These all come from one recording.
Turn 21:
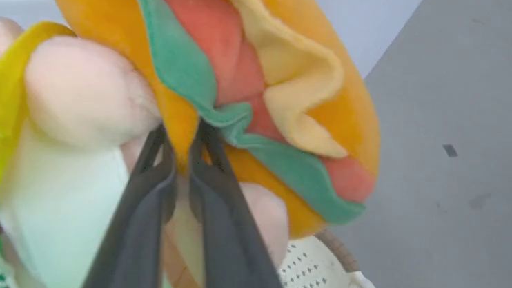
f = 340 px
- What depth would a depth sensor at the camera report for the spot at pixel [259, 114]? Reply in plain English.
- In camera coordinates, the spot at pixel [259, 114] has a depth of 9.9 cm.
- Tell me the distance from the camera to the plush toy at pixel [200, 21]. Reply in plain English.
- The estimated depth of the plush toy at pixel [200, 21] from the camera is 8.3 cm.
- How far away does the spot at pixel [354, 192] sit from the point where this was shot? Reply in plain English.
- The spot at pixel [354, 192] is at a depth of 11.5 cm.
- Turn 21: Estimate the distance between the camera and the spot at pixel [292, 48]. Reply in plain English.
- Looking through the camera, the spot at pixel [292, 48] is about 8.9 cm away.
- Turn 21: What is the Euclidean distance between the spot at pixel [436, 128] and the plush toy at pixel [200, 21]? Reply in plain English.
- Taking depth into account, the spot at pixel [436, 128] and the plush toy at pixel [200, 21] are 60.1 cm apart.
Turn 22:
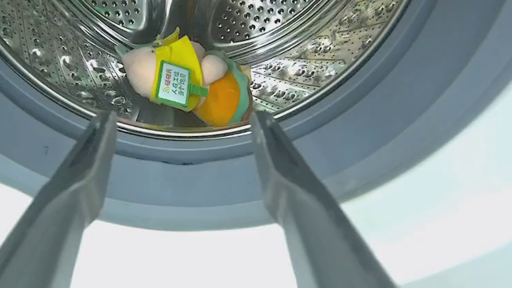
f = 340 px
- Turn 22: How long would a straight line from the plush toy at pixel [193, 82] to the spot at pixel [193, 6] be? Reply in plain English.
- The plush toy at pixel [193, 82] and the spot at pixel [193, 6] are 17.3 cm apart.
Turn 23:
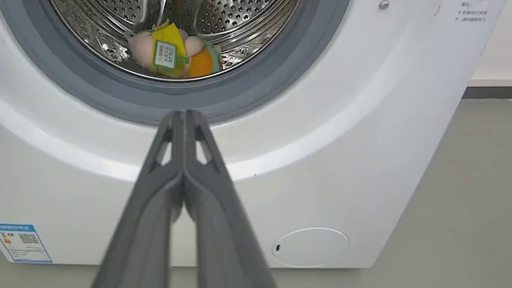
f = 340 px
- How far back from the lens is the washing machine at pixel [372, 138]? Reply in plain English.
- The distance between the lens and the washing machine at pixel [372, 138] is 41.3 cm.
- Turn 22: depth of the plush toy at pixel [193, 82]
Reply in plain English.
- The picture puts the plush toy at pixel [193, 82] at a depth of 38.7 cm.
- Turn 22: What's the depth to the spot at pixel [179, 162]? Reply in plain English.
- Seen from the camera, the spot at pixel [179, 162] lies at a depth of 27.3 cm.
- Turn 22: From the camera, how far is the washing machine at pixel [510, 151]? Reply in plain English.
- The camera is separated from the washing machine at pixel [510, 151] by 22.2 cm.
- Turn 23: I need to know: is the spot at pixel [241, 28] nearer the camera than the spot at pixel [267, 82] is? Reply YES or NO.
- NO
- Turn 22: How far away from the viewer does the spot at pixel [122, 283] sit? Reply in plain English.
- The distance from the camera to the spot at pixel [122, 283] is 28.2 cm.
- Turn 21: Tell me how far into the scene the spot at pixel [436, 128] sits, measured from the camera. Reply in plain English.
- The camera is separated from the spot at pixel [436, 128] by 60.4 cm.
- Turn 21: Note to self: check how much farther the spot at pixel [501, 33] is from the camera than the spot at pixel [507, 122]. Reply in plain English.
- Subtracting the depth of the spot at pixel [507, 122] from that of the spot at pixel [501, 33] gives 11.2 cm.
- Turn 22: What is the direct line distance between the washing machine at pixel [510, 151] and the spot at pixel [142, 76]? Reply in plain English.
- The estimated distance from the spot at pixel [142, 76] to the washing machine at pixel [510, 151] is 32.6 cm.
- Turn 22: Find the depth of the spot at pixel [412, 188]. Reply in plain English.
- Relative to the camera, the spot at pixel [412, 188] sits at a depth of 24.2 cm.
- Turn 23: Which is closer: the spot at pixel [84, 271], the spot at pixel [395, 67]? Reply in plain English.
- Of the spot at pixel [84, 271] and the spot at pixel [395, 67], the shallower in depth is the spot at pixel [395, 67].
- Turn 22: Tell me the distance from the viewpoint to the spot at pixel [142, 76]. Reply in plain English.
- The range from the camera to the spot at pixel [142, 76] is 37.3 cm.
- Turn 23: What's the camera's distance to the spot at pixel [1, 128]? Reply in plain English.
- The depth of the spot at pixel [1, 128] is 34.4 cm.
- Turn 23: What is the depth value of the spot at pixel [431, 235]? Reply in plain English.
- Measured from the camera, the spot at pixel [431, 235] is 71.5 cm away.
